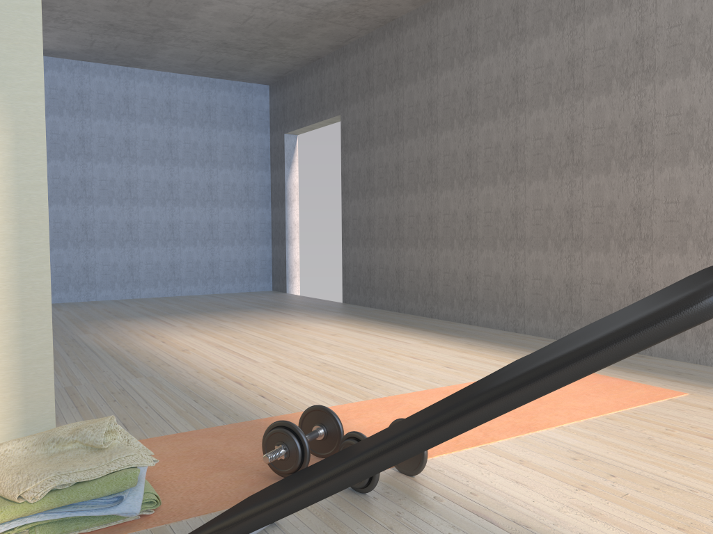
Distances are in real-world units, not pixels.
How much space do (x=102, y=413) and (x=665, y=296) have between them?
92.9 inches

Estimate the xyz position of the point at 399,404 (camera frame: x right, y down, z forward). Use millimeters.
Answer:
(187, 599, 2690)

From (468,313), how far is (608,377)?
77.4 inches

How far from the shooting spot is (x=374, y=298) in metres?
6.27

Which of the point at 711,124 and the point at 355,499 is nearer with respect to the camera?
the point at 355,499

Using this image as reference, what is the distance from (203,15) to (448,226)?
2.96 meters

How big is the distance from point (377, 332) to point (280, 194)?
384 cm

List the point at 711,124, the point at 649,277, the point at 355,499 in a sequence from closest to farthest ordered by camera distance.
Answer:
the point at 355,499 → the point at 711,124 → the point at 649,277

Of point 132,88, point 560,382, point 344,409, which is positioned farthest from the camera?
point 132,88

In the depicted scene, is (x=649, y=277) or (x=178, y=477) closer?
(x=178, y=477)

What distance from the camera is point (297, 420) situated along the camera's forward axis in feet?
8.10

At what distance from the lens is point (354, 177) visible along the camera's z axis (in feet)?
21.3

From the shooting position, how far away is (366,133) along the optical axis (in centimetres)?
628

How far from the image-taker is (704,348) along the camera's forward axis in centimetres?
343

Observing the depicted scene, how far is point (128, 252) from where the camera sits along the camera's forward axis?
741cm

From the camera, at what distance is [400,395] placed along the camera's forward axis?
9.32ft

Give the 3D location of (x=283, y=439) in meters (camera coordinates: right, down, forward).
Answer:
(-0.22, 0.51, 1.84)

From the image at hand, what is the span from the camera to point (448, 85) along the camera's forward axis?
204 inches

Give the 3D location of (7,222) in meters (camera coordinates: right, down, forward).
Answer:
(-1.22, -0.15, 2.16)

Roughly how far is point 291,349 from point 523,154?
86.1 inches

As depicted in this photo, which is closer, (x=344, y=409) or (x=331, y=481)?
(x=331, y=481)

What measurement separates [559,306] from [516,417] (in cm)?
198

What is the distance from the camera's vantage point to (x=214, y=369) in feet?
11.3
